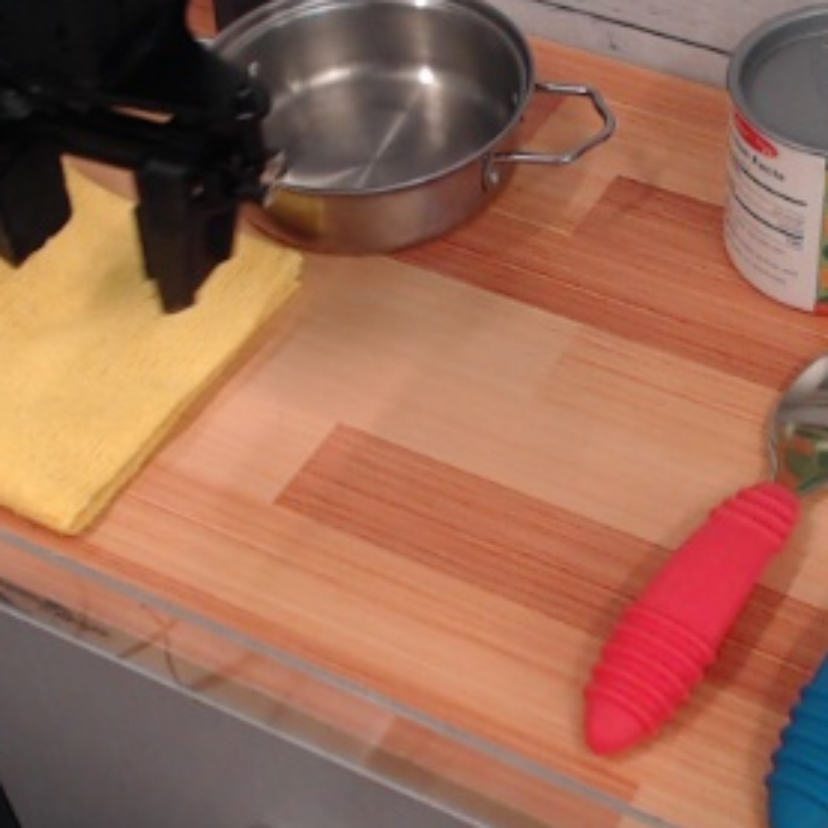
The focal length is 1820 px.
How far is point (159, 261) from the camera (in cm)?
45.1
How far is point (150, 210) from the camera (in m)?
0.437
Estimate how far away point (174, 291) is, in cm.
45.8
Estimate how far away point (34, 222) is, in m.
0.478
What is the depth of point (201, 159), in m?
0.431
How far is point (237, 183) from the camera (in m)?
0.434
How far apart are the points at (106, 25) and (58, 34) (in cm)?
1.1
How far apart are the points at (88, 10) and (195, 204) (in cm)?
5.2
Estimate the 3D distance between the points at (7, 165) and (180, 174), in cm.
6.1
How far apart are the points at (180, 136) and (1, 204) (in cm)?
6.3
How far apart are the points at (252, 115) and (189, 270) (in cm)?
5.2
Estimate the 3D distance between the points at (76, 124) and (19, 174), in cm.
3.4
